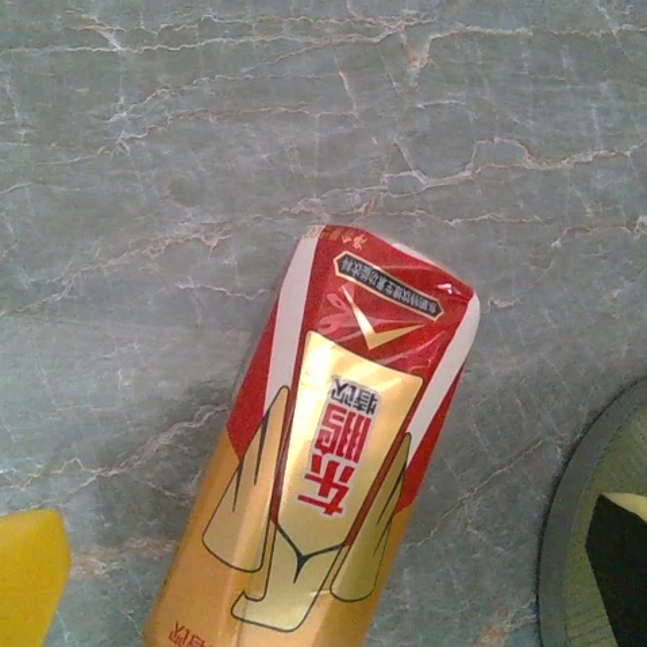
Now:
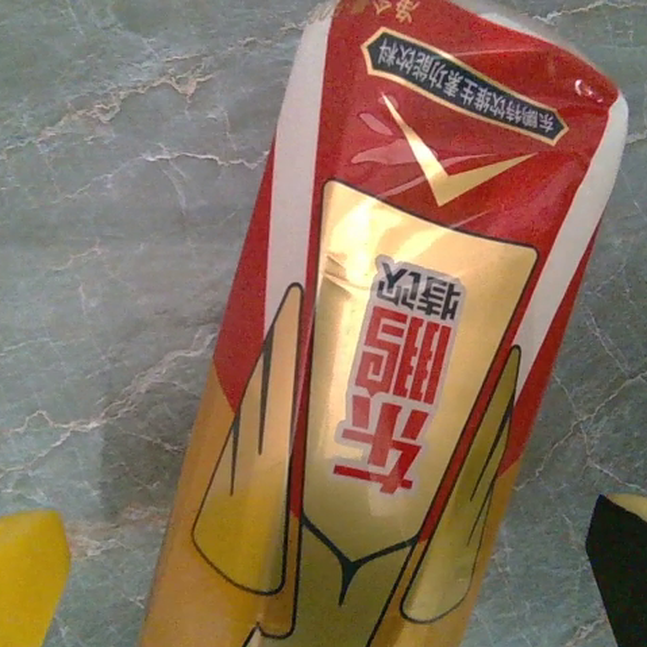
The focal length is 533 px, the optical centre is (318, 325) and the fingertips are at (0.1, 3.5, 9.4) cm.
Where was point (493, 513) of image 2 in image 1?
[392, 540]
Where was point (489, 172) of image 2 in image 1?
[398, 332]
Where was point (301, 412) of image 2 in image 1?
[282, 461]
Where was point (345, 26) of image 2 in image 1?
[325, 246]
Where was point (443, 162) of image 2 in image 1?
[373, 325]
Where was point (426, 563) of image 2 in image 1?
[347, 562]
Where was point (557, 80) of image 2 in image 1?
[438, 285]
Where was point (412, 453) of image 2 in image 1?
[344, 491]
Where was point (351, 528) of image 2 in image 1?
[305, 534]
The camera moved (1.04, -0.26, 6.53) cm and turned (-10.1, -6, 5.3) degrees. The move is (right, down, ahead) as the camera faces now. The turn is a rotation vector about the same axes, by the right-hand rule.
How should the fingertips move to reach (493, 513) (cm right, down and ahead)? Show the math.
Match in image 1: (392, 540)
Lens distortion: small
Corrected for the turn = (392, 540) rotated by (10.1, 6, -5.3) degrees = (459, 431)
Disparity in y = 431 - 513 = -82 px
Pixels from centre = 431 - 325 = 106 px
Depth = (focal length · move down - pixels from centre · move ahead) / disparity = (533 · (-0.26) - 106 · 6.53) / (-82) = (-138.58 - 692.18) / (-82) = -830.76 / (-82) = 10.1 cm
Right of the camera = (x - centre x) · depth / focal length = (493 - 318) · 10.1 / 533 = 3.3 cm
Down from the camera = (y - centre y) · depth / focal length = (513 - 325) · 10.1 / 533 = 3.6 cm
Offset = (right, down, depth) - fingertips = (3.3, 3.6, 10.1) - (0.1, 3.5, 9.4) = (3.2, 0.1, 0.7) cm
Between the fingers? maybe
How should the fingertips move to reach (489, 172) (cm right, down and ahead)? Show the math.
Match in image 1: (398, 332)
Lens distortion: small
Corrected for the turn = (398, 332) rotated by (10.1, 6, -5.3) degrees = (454, 226)
Disparity in y = 226 - 172 = 54 px
Pixels from centre = 226 - 325 = -99 px
Depth = (focal length · move down - pixels from centre · move ahead) / disparity = (533 · (-0.26) - (-99) · 6.53) / 54 = (-138.58 - (-646.47)) / 54 = 507.89 / 54 = 9.4 cm
Right of the camera = (x - centre x) · depth / focal length = (489 - 318) · 9.4 / 533 = 3.0 cm
Down from the camera = (y - centre y) · depth / focal length = (172 - 325) · 9.4 / 533 = -2.7 cm
Offset = (right, down, depth) - fingertips = (3.0, -2.7, 9.4) - (0.1, 3.5, 9.4) = (2.9, -6.2, 0.0) cm
Between the fingers? no
